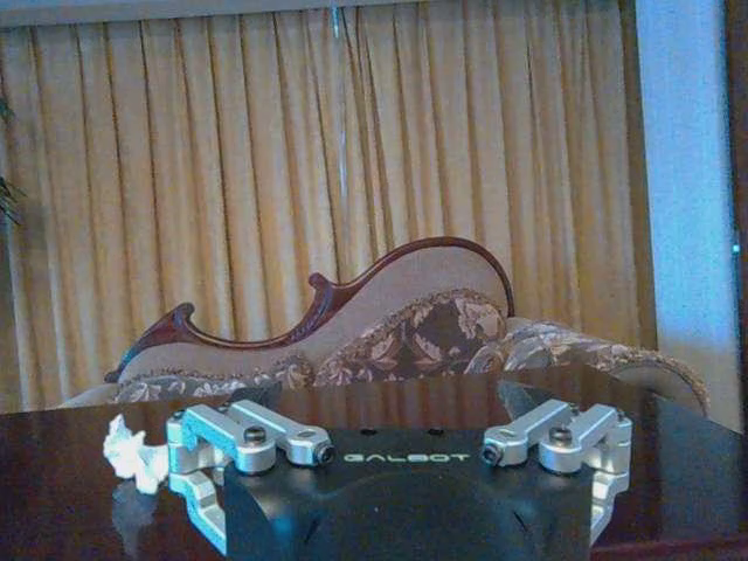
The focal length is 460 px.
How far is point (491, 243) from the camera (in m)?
2.454
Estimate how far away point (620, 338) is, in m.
2.472
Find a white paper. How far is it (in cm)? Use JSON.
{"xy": [136, 461], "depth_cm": 42.8}
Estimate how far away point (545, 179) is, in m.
2.473
